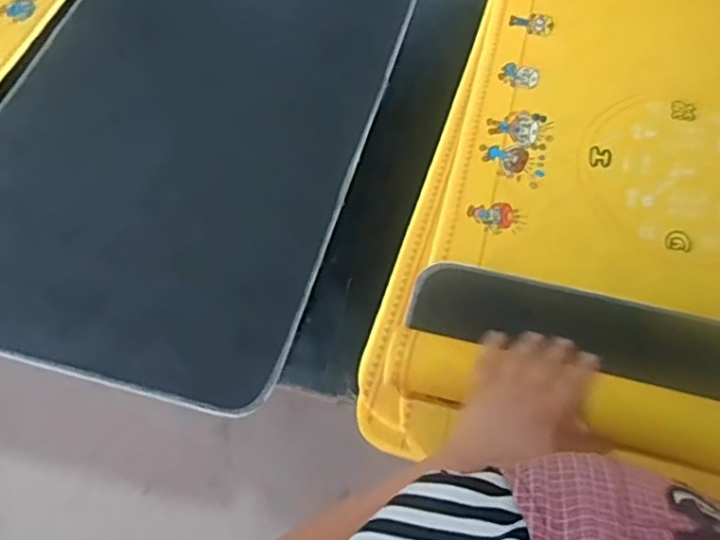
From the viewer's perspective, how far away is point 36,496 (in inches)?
60.31

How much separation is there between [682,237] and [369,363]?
0.378 metres

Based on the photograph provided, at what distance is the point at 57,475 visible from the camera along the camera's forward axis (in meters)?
1.536

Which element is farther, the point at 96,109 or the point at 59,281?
the point at 96,109

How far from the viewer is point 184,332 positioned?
0.719 meters

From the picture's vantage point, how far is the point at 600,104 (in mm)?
768

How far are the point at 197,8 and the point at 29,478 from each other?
1142 mm

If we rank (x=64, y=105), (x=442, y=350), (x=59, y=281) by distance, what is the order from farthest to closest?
(x=64, y=105)
(x=59, y=281)
(x=442, y=350)

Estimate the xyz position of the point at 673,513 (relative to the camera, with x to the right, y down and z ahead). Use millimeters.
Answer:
(155, 120, 309)

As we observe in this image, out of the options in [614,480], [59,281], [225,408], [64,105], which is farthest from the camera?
[64,105]

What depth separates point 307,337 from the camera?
698 mm

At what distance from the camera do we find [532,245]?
2.306 feet

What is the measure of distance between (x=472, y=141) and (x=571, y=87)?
16.1 cm

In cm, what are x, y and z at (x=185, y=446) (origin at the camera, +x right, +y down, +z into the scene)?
(-39.0, 39.6, 151.4)

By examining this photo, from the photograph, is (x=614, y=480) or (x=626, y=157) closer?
(x=614, y=480)

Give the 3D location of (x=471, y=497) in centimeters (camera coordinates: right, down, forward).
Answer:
(5.9, 11.7, 33.5)

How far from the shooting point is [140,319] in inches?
28.66

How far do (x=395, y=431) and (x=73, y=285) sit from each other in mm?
407

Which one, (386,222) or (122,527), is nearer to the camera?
(386,222)

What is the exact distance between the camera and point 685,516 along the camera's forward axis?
30.7 cm

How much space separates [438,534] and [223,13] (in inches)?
36.39

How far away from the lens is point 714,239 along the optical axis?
2.238 feet

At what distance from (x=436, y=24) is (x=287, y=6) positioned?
29.2cm
